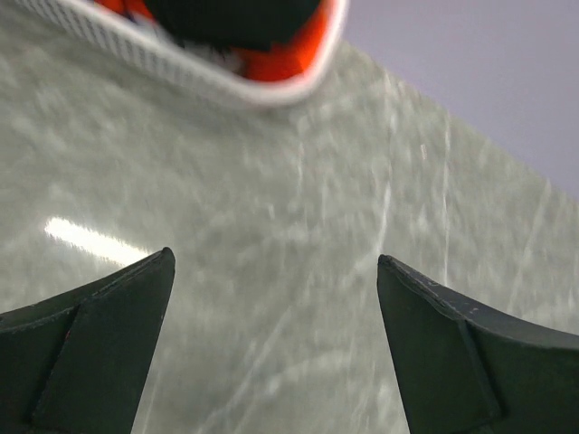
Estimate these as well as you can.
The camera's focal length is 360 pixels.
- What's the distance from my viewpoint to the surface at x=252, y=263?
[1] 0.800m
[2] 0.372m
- 2
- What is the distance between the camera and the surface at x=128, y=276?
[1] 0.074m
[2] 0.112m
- 2
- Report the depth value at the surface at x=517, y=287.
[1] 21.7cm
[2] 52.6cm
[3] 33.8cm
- 2
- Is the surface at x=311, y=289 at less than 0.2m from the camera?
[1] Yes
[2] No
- 2
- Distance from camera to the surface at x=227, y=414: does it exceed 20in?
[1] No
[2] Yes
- 1
